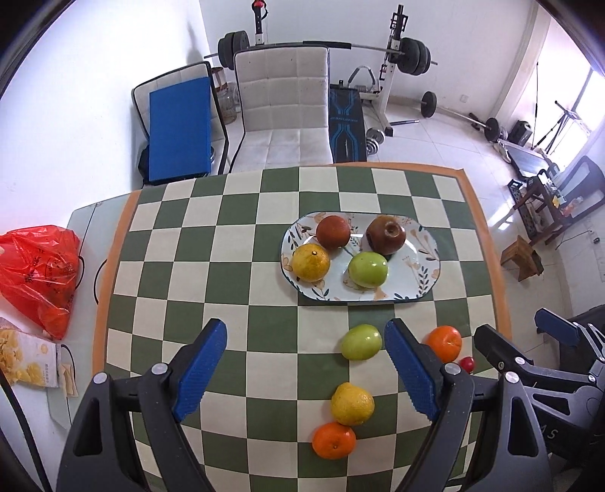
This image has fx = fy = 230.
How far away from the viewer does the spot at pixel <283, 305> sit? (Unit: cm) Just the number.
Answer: 36.1
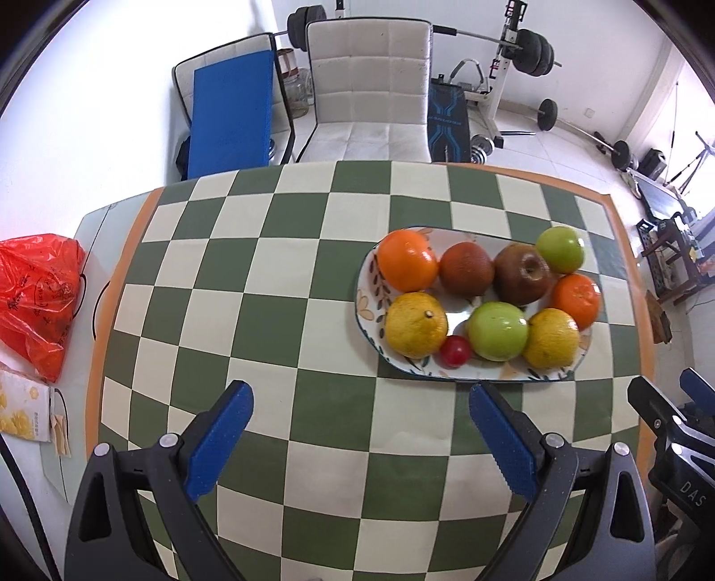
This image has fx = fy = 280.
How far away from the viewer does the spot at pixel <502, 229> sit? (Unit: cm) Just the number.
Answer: 31.0
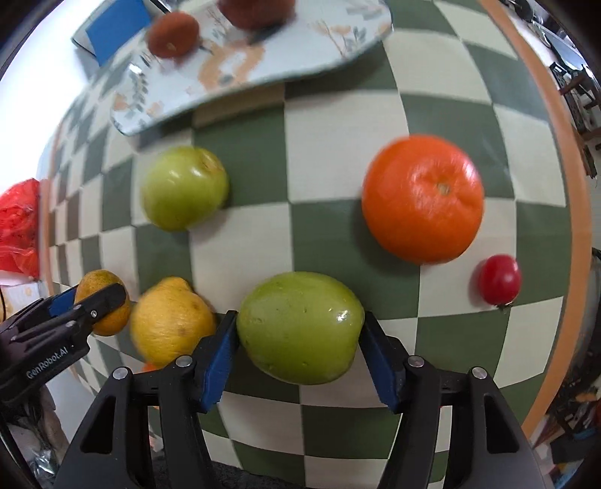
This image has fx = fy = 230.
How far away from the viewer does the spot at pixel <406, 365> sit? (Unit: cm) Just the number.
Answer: 7.1
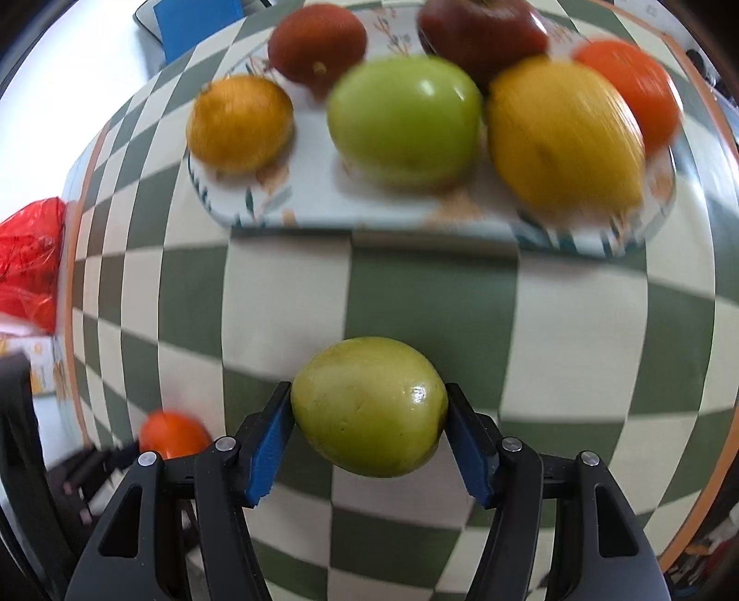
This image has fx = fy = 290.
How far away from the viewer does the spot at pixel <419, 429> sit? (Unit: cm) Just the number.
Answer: 8.7
